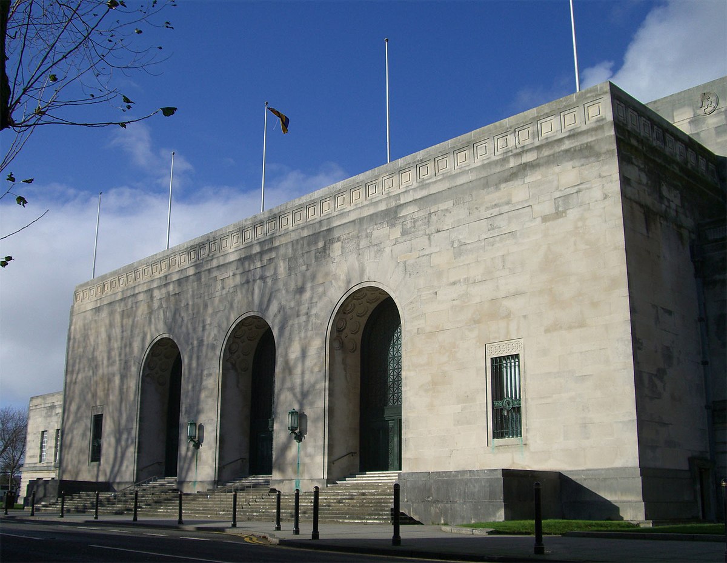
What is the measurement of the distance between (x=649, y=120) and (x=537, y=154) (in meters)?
3.27

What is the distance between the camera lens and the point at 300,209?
30.0 metres

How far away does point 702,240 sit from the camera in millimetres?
23266

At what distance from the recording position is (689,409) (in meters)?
21.2

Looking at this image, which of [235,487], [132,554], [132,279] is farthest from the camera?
[132,279]

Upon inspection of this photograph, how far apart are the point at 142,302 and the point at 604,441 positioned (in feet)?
78.0

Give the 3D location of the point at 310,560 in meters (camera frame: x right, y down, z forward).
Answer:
(-0.75, 3.93, 11.42)

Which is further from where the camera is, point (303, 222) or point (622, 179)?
point (303, 222)

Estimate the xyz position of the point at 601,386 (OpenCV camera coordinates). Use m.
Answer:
(5.84, 2.57, 19.89)

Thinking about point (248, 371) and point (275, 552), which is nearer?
point (275, 552)

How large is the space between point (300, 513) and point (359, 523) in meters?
2.87

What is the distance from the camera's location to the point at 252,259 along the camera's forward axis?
31344mm

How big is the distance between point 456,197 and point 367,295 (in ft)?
16.5

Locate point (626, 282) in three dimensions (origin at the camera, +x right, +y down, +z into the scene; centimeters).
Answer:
(646, 1, 1992)

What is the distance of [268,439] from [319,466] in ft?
17.8

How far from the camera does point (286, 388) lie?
28.7 m

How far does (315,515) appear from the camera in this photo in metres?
16.2

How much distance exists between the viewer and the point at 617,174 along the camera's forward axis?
67.5 ft

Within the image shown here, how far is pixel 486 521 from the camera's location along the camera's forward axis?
18562 millimetres

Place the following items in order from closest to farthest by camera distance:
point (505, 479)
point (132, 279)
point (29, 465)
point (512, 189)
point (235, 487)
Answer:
point (505, 479) → point (512, 189) → point (235, 487) → point (132, 279) → point (29, 465)

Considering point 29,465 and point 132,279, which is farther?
point 29,465

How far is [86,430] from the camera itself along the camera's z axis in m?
39.3

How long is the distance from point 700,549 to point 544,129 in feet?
43.1
